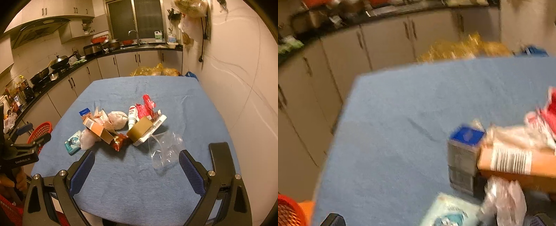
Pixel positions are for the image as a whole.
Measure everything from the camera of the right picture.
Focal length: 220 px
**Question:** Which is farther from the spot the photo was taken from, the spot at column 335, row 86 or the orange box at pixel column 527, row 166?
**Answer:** That would be the spot at column 335, row 86.

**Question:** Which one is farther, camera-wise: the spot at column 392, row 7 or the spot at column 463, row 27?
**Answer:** The spot at column 392, row 7 is deeper.

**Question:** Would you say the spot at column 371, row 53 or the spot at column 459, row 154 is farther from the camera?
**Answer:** Probably the spot at column 371, row 53.

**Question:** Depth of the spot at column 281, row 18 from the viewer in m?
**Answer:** 1.7 m, roughly.

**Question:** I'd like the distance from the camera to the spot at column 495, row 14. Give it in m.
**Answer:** Maybe 1.5 m.

